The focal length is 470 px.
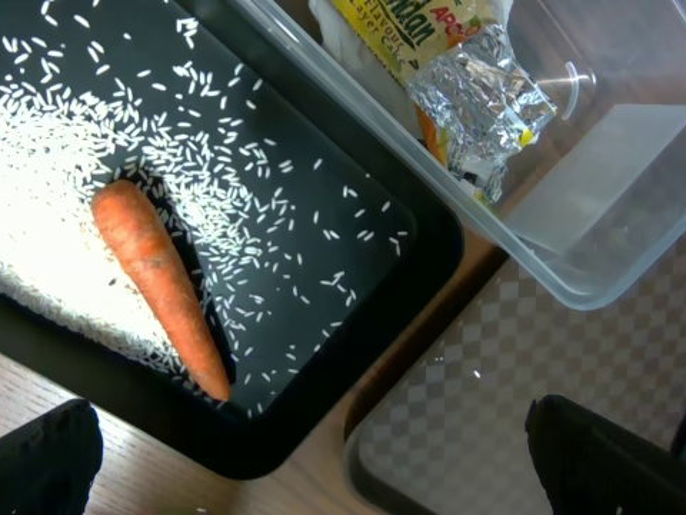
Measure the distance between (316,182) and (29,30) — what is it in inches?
6.05

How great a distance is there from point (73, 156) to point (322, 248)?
0.450 feet

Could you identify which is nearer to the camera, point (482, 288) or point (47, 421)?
point (47, 421)

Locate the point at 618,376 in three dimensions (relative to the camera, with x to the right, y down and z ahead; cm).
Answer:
(19.4, 8.4, 34.0)

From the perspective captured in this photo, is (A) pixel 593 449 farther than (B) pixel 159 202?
No

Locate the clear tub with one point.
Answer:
(623, 186)

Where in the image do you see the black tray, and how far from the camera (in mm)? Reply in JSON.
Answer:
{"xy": [322, 386], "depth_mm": 271}

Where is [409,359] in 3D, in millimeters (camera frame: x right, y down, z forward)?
(42, 65, 301)

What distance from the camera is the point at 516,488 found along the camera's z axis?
350mm

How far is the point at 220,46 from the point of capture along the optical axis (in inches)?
8.80

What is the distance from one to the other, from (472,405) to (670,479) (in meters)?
0.27

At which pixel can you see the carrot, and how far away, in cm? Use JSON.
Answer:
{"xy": [159, 299], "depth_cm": 23.0}

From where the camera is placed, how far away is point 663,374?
348 mm

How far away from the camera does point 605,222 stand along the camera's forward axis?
0.23m

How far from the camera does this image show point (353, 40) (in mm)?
220

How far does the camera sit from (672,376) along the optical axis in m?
0.35

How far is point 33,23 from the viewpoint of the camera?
203 mm

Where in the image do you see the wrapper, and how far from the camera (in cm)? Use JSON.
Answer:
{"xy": [450, 72], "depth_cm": 22.6}

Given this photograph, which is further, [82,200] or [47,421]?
[82,200]

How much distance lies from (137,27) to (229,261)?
0.12m

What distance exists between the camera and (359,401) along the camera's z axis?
30.2 centimetres
